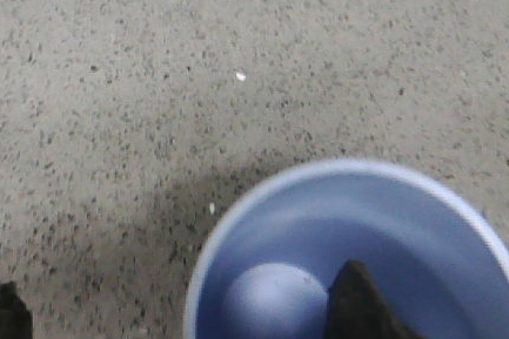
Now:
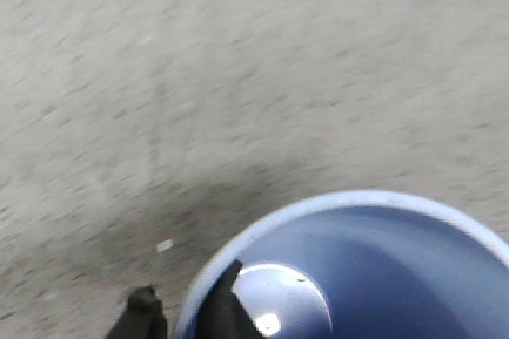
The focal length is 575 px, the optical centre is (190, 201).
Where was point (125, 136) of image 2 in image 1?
[180, 95]
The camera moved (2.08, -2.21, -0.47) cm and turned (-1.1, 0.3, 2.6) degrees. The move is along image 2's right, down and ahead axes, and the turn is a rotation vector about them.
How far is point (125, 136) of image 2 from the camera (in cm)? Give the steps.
Match in image 1: (180, 95)
Lens distortion: small
Without the rotation = (180, 95) rotated by (1.1, -0.3, -2.6) degrees = (172, 84)
Parallax in y = 84 - 136 = -52 px
Pixels from centre = 84 - 201 = -117 px
Depth = (focal length * move down - pixels from centre * move ahead) / parallax = (575 * (-2.21) - (-117) * (-0.47)) / (-52) = (-1270.75 - 54.99) / (-52) = -1325.74 / (-52) = 25.5 cm
